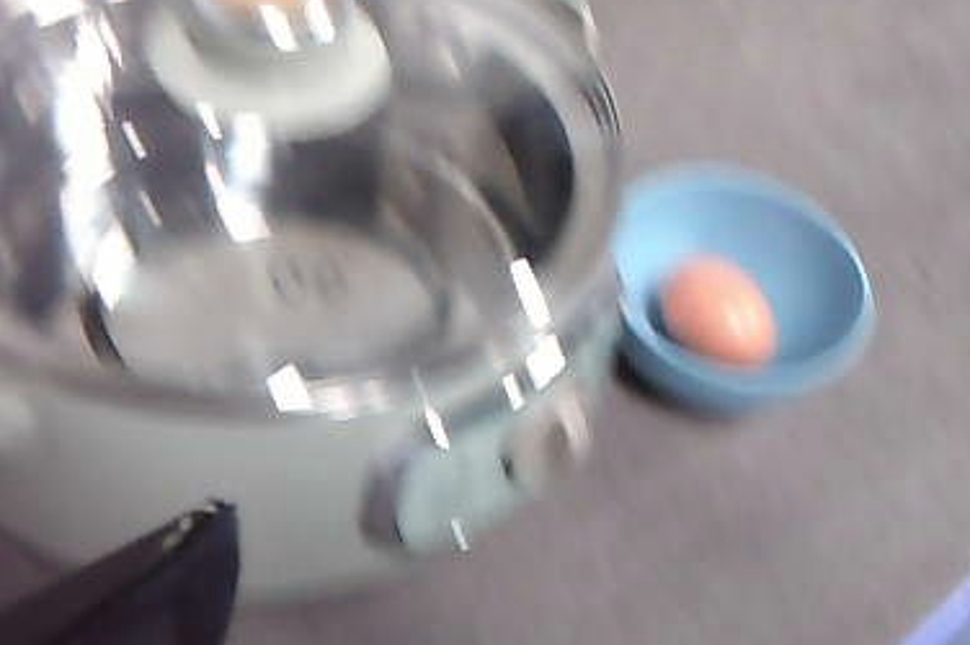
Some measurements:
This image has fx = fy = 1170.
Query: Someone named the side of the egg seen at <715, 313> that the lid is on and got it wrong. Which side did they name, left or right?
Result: right
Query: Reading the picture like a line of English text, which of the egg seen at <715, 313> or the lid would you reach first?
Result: the lid
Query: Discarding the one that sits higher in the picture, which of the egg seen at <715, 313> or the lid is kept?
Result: the egg
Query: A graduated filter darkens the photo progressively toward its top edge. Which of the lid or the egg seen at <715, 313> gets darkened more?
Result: the lid
